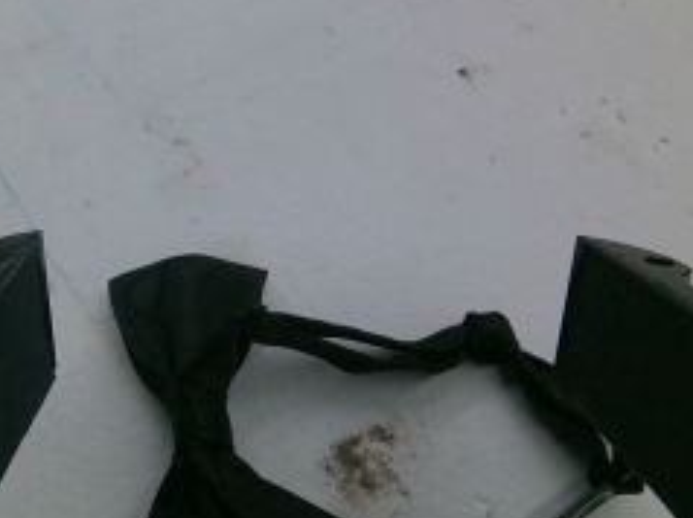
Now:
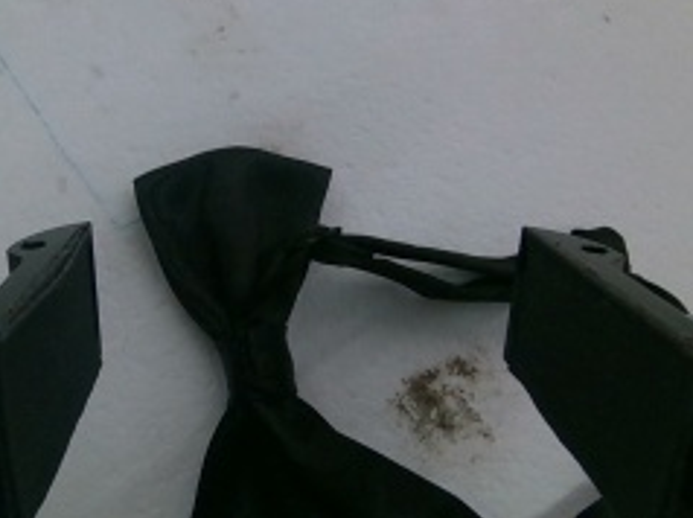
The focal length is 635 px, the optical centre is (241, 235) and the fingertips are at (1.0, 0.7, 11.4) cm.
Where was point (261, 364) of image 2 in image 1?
[201, 418]
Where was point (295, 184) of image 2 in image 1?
[237, 281]
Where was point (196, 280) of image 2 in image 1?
[152, 355]
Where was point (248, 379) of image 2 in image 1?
[189, 430]
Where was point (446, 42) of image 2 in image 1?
[365, 178]
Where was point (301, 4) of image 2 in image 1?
[250, 153]
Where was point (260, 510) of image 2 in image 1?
out of view
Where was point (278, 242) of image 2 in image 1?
[221, 322]
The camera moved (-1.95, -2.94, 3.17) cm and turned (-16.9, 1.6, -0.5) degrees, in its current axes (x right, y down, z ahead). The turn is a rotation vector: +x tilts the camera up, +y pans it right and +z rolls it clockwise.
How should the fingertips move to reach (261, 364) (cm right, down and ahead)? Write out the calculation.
Same point in image 1: (201, 418)
Lens distortion: small
Corrected for the turn = (201, 418) rotated by (16.9, -1.6, 0.5) degrees = (184, 226)
Parallax in y = 226 - 364 = -138 px
Pixels from centre = 226 - 235 = -9 px
Depth = (focal length * move down - pixels from centre * move ahead) / parallax = (635 * (-2.94) - (-9) * 3.17) / (-138) = (-1866.9 - (-28.53)) / (-138) = -1838.37 / (-138) = 13.3 cm
Right of the camera = (x - centre x) * depth / focal length = (261 - 241) * 13.3 / 635 = 0.4 cm
Down from the camera = (y - centre y) * depth / focal length = (364 - 235) * 13.3 / 635 = 2.7 cm
From the fingertips = (right, down, depth) - fingertips = (0.4, 2.7, 13.3) - (1.0, 0.7, 11.4) = (-0.6, 2.0, 1.9) cm
Is that point where the fingertips would close? no
